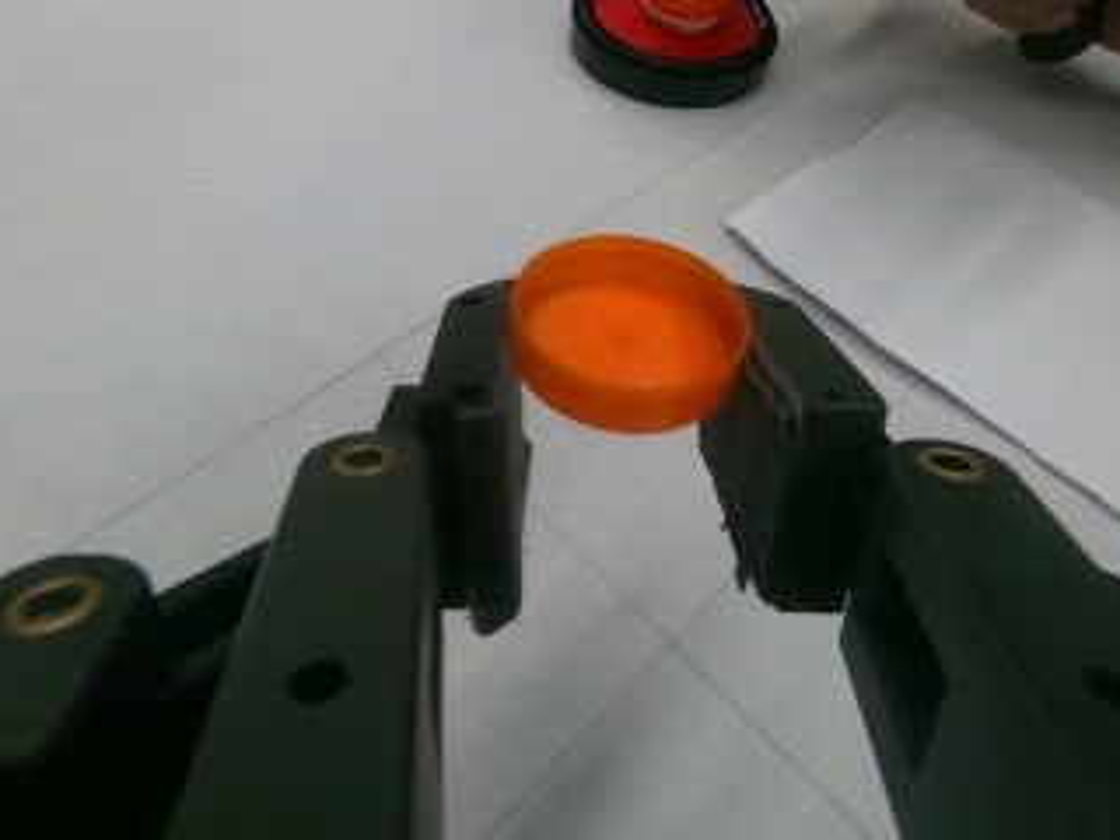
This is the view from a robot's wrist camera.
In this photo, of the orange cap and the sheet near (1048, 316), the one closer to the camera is the orange cap.
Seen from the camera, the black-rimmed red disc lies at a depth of twenty-four centimetres.
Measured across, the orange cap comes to three centimetres.
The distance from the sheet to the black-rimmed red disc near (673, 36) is fourteen centimetres.
